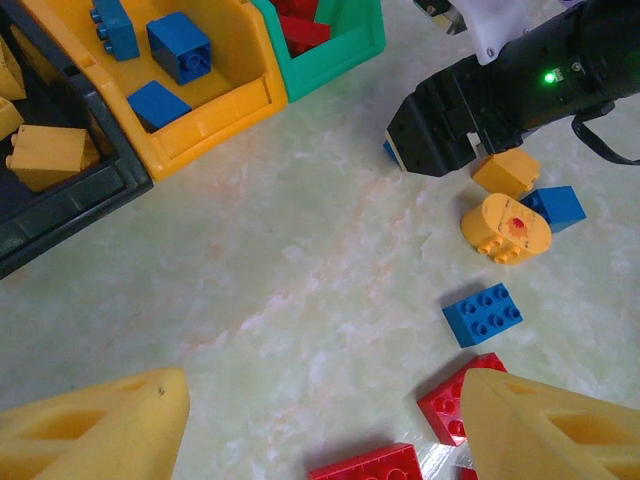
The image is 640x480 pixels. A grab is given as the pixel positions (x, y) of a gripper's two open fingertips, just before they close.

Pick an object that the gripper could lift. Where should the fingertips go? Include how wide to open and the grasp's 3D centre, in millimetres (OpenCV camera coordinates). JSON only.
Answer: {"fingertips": [[461, 283], [496, 349]], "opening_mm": 54, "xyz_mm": [122, 59, 300]}

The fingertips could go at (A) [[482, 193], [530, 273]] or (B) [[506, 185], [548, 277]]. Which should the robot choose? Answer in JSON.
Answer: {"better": "A", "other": "slips"}

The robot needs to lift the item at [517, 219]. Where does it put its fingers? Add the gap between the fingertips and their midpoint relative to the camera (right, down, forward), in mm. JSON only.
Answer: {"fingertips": [[460, 200], [534, 272]], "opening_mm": 84, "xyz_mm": [149, -3, 330]}

